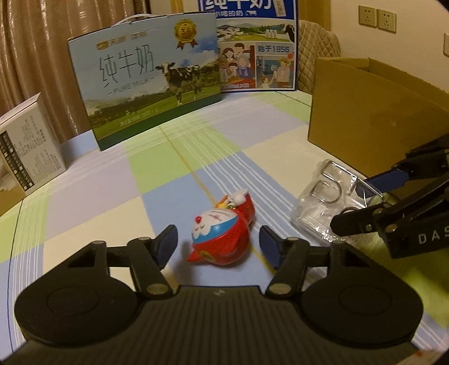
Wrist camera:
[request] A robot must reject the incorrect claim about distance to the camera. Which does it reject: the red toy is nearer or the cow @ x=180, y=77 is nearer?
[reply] the cow is nearer
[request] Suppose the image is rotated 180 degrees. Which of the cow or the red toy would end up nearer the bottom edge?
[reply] the cow
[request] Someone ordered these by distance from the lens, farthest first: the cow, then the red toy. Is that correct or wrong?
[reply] correct
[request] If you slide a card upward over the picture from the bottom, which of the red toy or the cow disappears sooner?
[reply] the red toy
